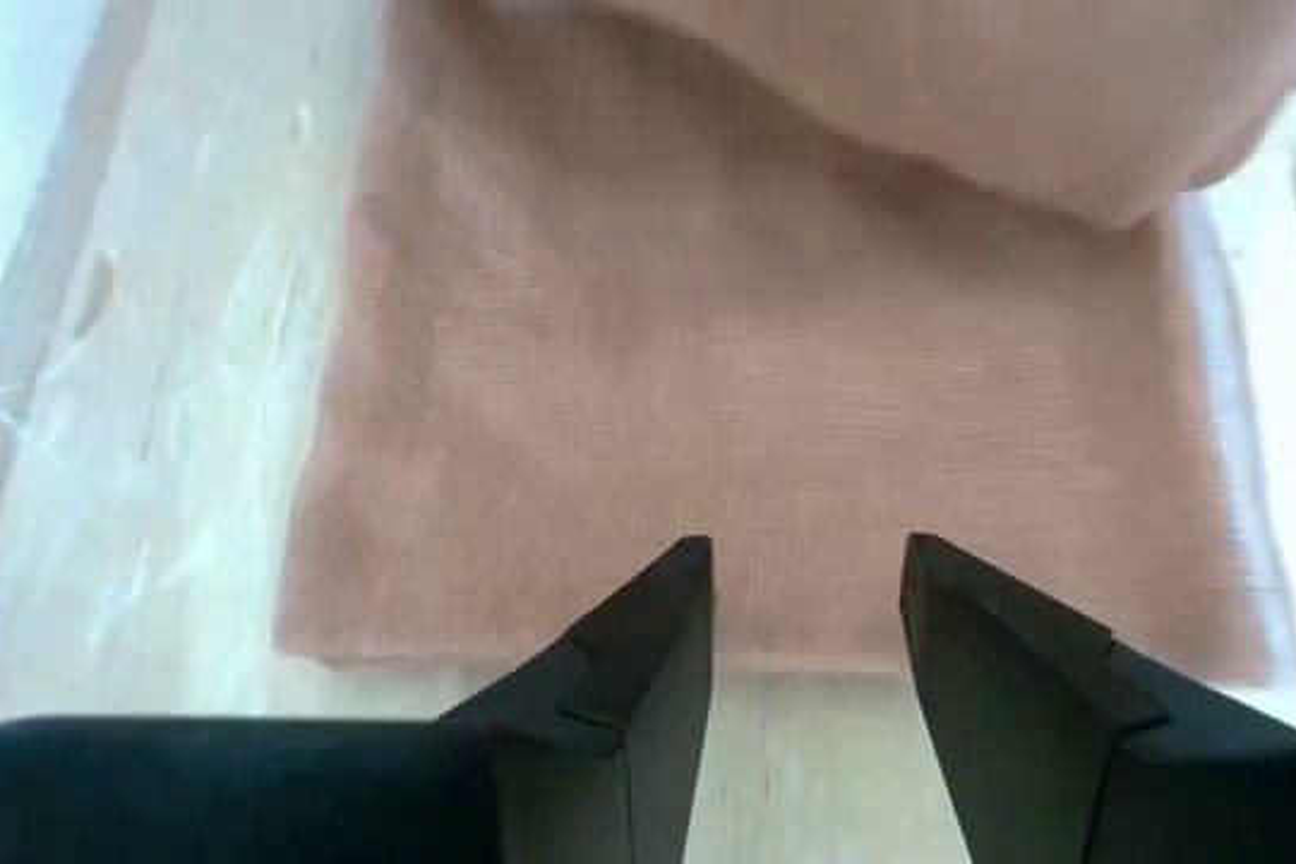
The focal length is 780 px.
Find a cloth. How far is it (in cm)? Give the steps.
Location: (711, 322)
Endpoints: (339, 327), (1200, 347)
Span in the image = sqrt((1200 - 339)^2 + (347 - 327)^2) = 861 px
True span: about 18.5 cm
Depth = focal length * true span / span in the image = 780 * 18.5 / 861 = 16.8 cm
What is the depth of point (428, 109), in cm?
17.7
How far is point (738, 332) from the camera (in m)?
0.165
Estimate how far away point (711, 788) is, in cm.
14.0
